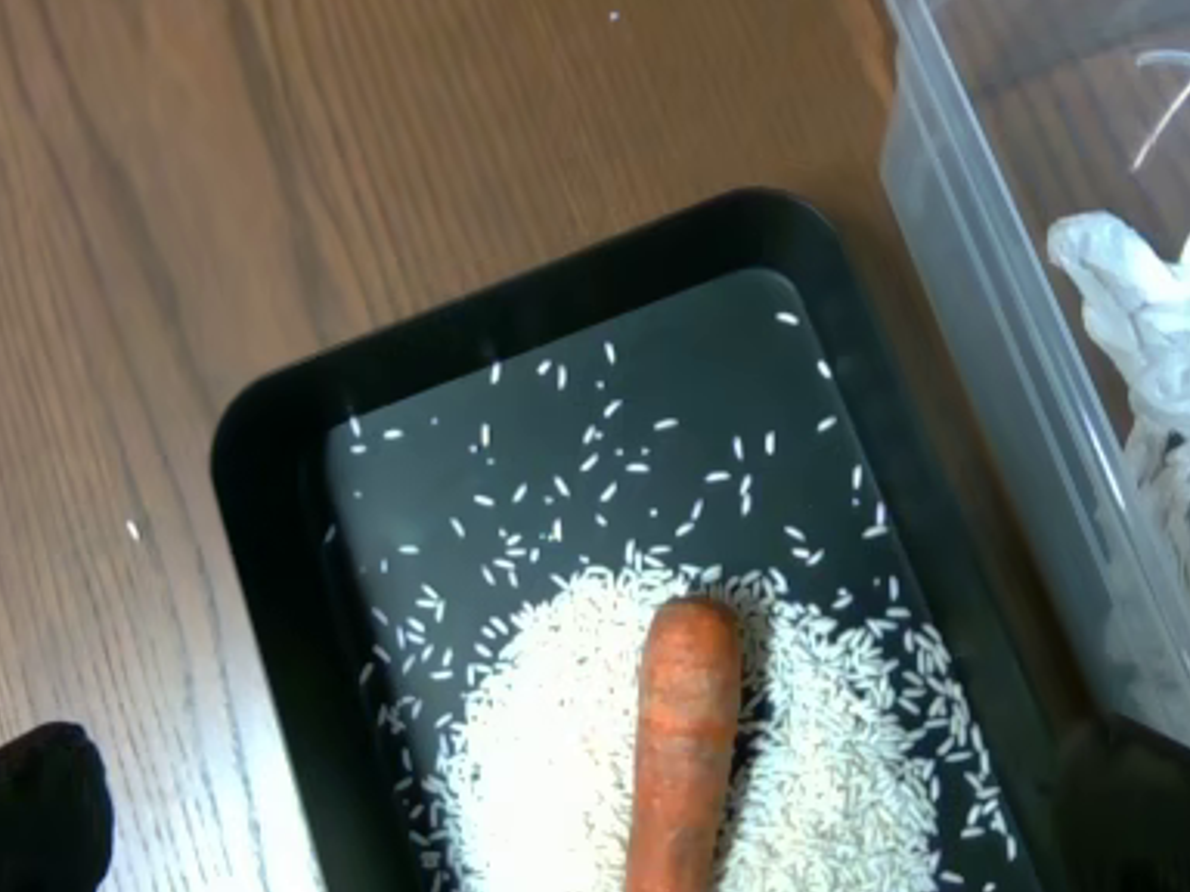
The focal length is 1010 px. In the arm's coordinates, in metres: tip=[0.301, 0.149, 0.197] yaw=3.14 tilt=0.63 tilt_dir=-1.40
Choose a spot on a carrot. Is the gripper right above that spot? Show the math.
Carrot: at (692, 670)
Spot straight below the gripper: (649, 655)
Error right in the image ≈ 0.012 m
Error up in the image ≈ -0.003 m
Image right, in the arm's axes = (cos(yaw), sin(yaw)) = (cos(3.14), sin(3.14)) = (-1.000, 0.002)
Image up, in the arm's axes = (-sin(yaw), cos(yaw)) = (-0.002, -1.000)
Move = error right × image right + error up × image up = 0.012 × (-1.000, 0.002) + (-0.003) × (-0.002, -1.000) = (-0.012, 0.003) m
Goal = tip + move = (0.301, 0.149) + (-0.012, 0.003) = (0.289, 0.152) m
Distance to move = √((-0.012)² + 0.003²) = 0.012 m
Lined up (within 0.02 m)? 0.012 < 0.02, so yes
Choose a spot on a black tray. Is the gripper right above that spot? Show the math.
Black tray: at (677, 292)
Spot straight below the gripper: (649, 655)
Error right in the image ≈ 0.008 m
Error up in the image ≈ 0.108 m
Image right, in the arm's axes = (cos(yaw), sin(yaw)) = (cos(3.14), sin(3.14)) = (-1.000, 0.002)
Image up, in the arm's axes = (-sin(yaw), cos(yaw)) = (-0.002, -1.000)
Move = error right × image right + error up × image up = 0.008 × (-1.000, 0.002) + 0.108 × (-0.002, -1.000) = (-0.008, -0.108) m
Goal = tip + move = (0.301, 0.149) + (-0.008, -0.108) = (0.293, 0.041) m
Distance to move = √((-0.008)² + (-0.108)²) = 0.108 m
Lined up (within 0.02 m)? 0.108 ≥ 0.02, so no
